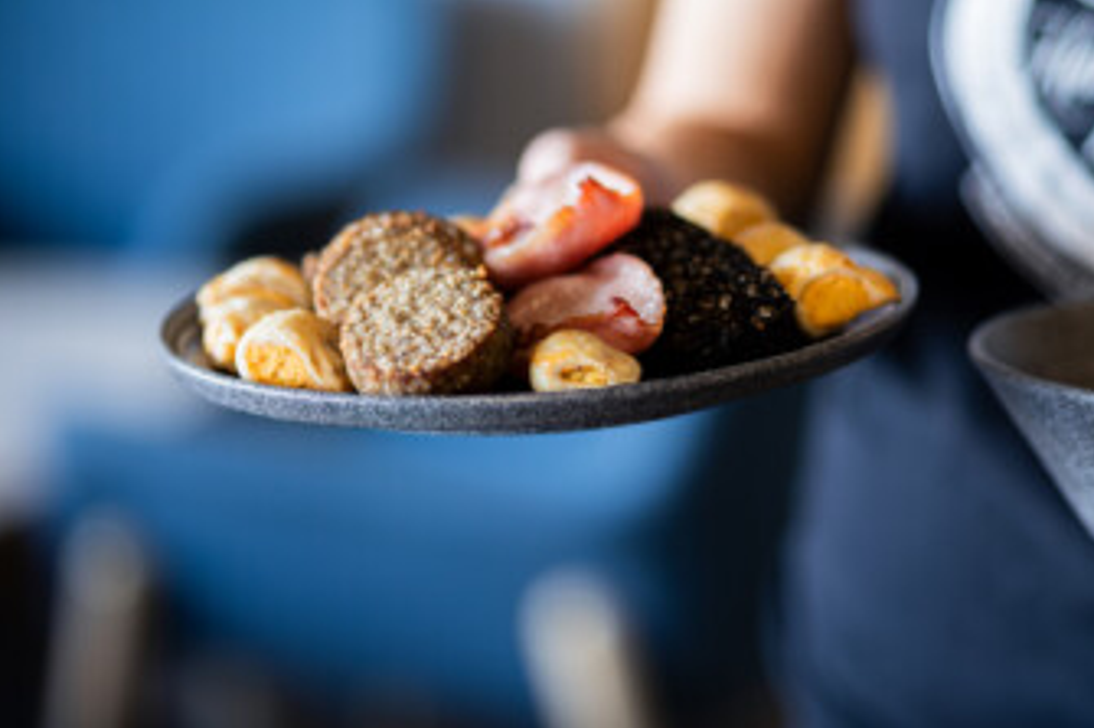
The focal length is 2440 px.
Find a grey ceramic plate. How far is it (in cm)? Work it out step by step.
Location: (520, 399)
Endpoints: (187, 386), (912, 308)
Size in the image = sqrt((912 - 187)**2 + (386 - 308)**2) = 729 px
Actual size ~ 24.0 cm
Depth = focal length * actual size / size in the image = 2440 * 24.0 / 729 = 80.3 cm
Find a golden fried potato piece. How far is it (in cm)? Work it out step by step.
Location: (831, 285)
Endpoints: (769, 269), (893, 301)
Size in the image = sqrt((893 - 769)**2 + (301 - 269)**2) = 128 px
Actual size ~ 4.7 cm
Depth = focal length * actual size / size in the image = 2440 * 4.7 / 128 = 89.6 cm
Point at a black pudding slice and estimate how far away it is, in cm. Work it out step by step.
Location: (710, 298)
Endpoints: (641, 217), (762, 357)
Size in the image = sqrt((762 - 641)**2 + (357 - 217)**2) = 185 px
Actual size ~ 6.6 cm
Depth = focal length * actual size / size in the image = 2440 * 6.6 / 185 = 87.0 cm
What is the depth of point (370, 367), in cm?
83.1
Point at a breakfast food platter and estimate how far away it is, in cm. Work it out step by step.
Location: (533, 315)
Endpoints: (161, 341), (912, 282)
Size in the image = sqrt((912 - 161)**2 + (341 - 282)**2) = 753 px
Actual size ~ 26.8 cm
Depth = focal length * actual size / size in the image = 2440 * 26.8 / 753 = 86.8 cm
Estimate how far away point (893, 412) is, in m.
1.147
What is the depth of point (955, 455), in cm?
112.1
